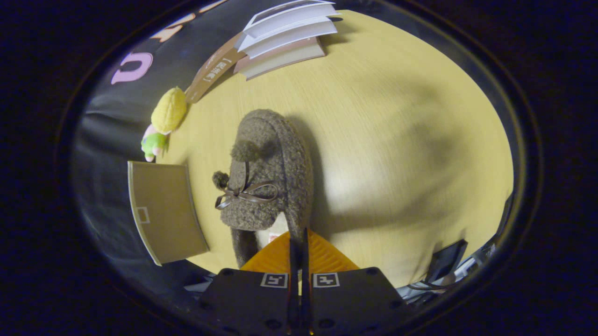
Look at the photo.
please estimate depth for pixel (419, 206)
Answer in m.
0.141 meters
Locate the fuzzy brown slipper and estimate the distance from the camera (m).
(271, 173), 0.135 meters
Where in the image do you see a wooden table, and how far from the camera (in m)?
(397, 140), 0.153 meters
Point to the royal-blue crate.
I can't tell, because I don't see any royal-blue crate.
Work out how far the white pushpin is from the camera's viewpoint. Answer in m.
I can't see the white pushpin here.
